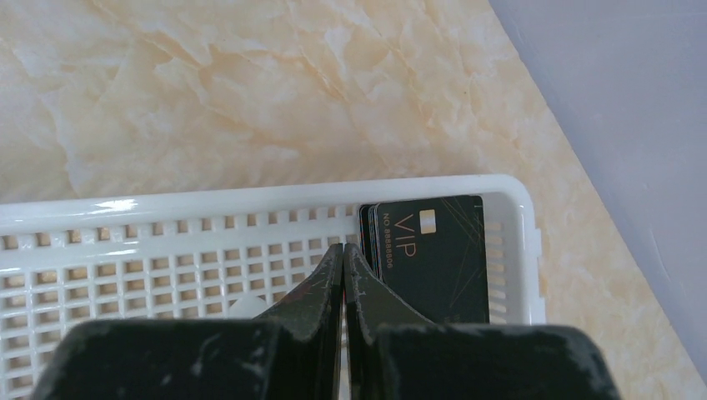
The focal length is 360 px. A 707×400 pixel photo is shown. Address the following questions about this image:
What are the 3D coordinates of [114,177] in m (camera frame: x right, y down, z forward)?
(-0.097, -0.010, 0.144)

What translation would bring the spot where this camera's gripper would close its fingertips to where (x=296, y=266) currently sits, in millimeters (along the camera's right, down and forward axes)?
(-23, 10, 21)

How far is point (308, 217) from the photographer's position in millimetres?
172

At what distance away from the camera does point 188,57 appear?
0.509 ft

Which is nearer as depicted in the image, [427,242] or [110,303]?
[110,303]

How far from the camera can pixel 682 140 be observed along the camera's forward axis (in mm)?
199

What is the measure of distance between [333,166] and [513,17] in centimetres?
15.2

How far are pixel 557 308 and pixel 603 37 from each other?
0.554 feet

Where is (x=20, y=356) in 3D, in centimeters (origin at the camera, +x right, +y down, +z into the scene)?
(-12.1, 5.6, 13.0)

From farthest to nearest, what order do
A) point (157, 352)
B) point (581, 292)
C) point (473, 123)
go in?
point (581, 292), point (473, 123), point (157, 352)

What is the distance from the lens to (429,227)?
0.17 metres

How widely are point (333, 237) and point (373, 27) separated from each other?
11.2 cm

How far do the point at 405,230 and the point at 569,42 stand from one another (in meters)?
0.15

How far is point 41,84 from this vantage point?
0.14 m

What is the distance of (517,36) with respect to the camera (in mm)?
226

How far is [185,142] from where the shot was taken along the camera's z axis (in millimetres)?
155

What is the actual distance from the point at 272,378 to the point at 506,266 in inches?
6.60

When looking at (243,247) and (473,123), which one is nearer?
(243,247)

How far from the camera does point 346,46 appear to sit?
0.602ft

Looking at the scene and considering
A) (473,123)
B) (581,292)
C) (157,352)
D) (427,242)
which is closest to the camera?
(157,352)

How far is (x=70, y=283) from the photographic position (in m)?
0.14

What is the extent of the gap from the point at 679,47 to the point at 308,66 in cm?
18.0

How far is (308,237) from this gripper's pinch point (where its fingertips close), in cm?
2.9

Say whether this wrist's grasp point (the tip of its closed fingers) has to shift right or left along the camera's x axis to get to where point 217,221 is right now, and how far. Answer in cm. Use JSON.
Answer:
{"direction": "left", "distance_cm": 5.5}

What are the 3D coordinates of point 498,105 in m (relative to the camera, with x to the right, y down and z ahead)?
(0.090, -0.060, 0.223)

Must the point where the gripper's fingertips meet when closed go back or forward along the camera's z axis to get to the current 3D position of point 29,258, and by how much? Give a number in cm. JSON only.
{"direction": "back", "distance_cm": 1.8}

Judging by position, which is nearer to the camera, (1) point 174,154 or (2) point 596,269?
(1) point 174,154
